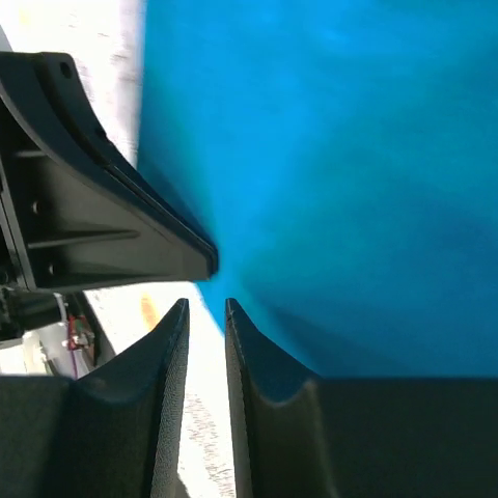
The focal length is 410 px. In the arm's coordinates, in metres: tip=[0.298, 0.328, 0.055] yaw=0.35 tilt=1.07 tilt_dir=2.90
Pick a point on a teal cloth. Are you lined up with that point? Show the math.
Teal cloth: at (349, 142)
Spot straight below the gripper: (260, 289)
Error right in the image: about 0.032 m
Error up in the image: about 0.059 m
Image right, in the arm's axes = (cos(yaw), sin(yaw)) = (cos(0.35), sin(0.35)) = (0.939, 0.343)
Image up, in the arm's axes = (-sin(yaw), cos(yaw)) = (-0.343, 0.939)
Move = error right * image right + error up * image up = 0.032 * (0.939, 0.343) + 0.059 * (-0.343, 0.939) = (0.010, 0.066) m
Goal = tip + move = (0.298, 0.328) + (0.010, 0.066) = (0.308, 0.394) m
Length of the move = sqrt(0.010^2 + 0.066^2) = 0.067 m
Lined up (within 0.02 m)? 0.067 >= 0.02, so no
